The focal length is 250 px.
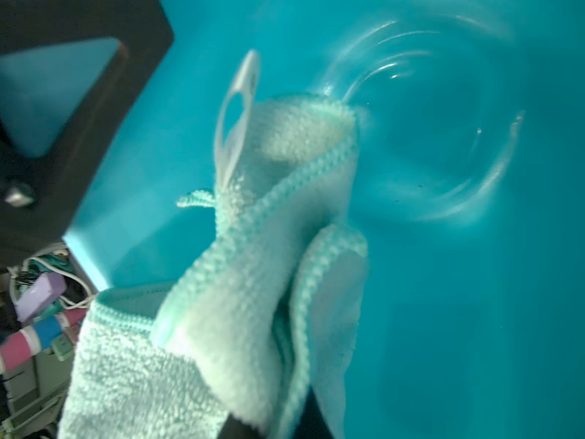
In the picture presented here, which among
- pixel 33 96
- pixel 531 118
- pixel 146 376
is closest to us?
pixel 33 96

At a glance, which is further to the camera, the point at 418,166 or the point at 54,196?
the point at 418,166

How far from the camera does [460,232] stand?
0.666 feet

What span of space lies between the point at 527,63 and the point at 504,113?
28 mm

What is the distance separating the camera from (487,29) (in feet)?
0.56

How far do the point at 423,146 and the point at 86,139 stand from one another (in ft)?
0.69

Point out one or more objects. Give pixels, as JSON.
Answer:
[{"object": "teal inner wall", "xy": [489, 266]}, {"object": "cloth", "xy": [260, 266]}]

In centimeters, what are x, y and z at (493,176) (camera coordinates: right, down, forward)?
(14.2, -2.9, 18.9)

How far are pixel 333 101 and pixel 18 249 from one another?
0.11m

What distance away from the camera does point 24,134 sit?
0.07m

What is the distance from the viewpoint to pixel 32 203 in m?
0.07

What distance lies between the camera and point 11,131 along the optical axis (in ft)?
0.21

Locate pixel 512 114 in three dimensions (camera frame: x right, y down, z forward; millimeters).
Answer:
(146, -66, 178)

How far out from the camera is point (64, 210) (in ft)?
0.26

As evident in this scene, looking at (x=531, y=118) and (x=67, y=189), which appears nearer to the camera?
(x=67, y=189)

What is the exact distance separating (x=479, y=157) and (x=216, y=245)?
0.670ft

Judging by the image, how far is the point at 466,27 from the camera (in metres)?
0.17

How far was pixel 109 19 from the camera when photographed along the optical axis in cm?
6.1
